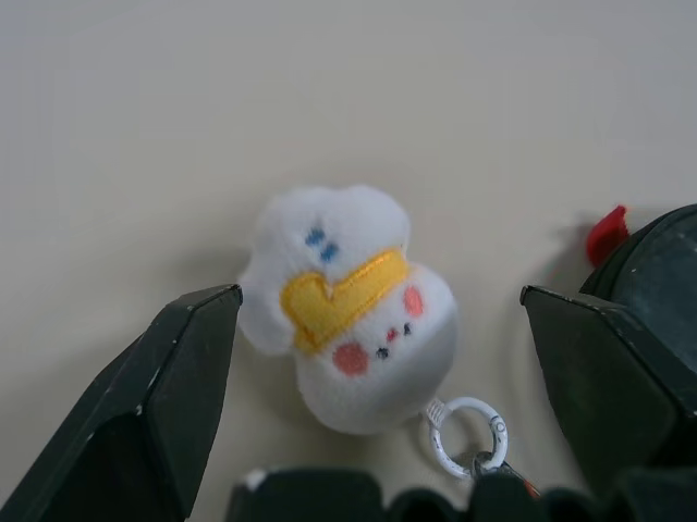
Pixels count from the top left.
(1) How far should the jaws open to grab the small white plush charm at (349, 310)? In metres, please. A rough figure will do.
Solution: Around 0.05 m across.
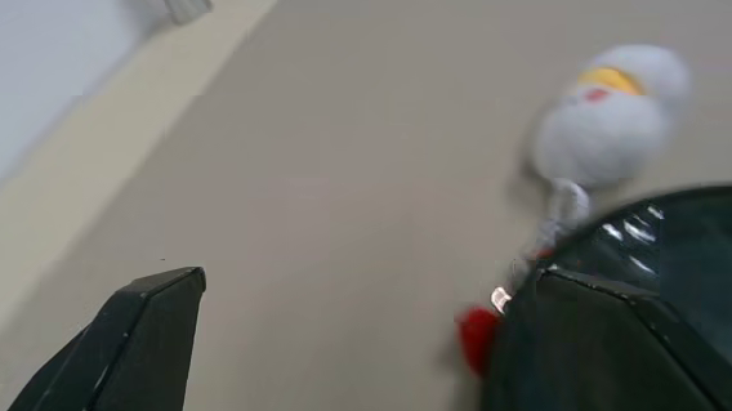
(2) How far should the jaws open to grab the small white ball charm at (607, 123)? In metres, please. A rough figure will do.
Solution: Around 0.05 m across.
